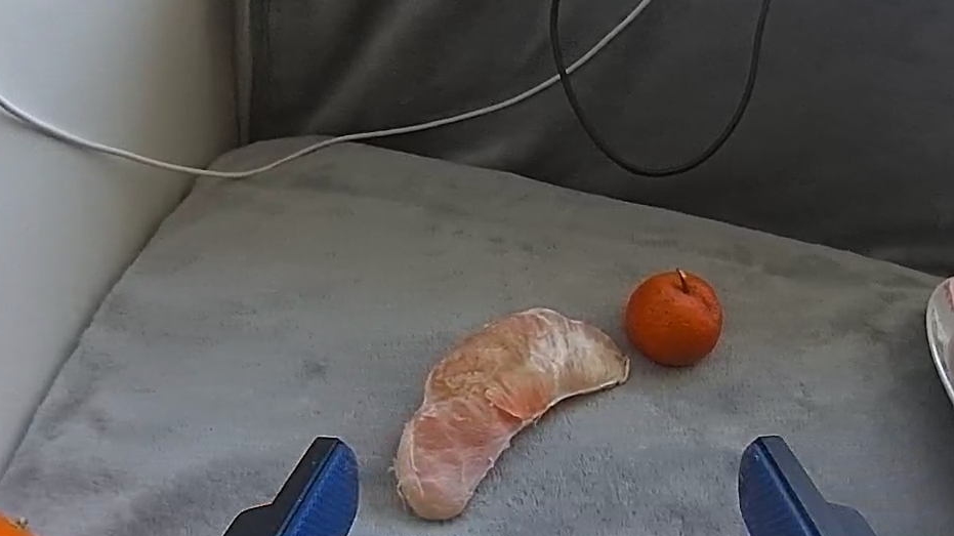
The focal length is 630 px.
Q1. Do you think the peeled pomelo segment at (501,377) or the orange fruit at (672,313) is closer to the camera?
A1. the peeled pomelo segment

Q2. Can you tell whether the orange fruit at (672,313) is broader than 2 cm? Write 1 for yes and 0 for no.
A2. 1

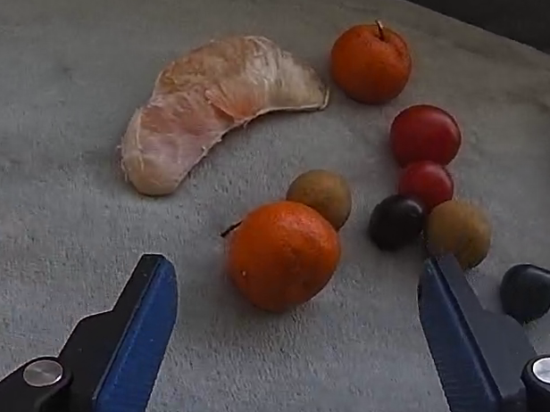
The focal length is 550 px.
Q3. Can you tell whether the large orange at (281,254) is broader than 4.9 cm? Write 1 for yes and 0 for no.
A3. 0

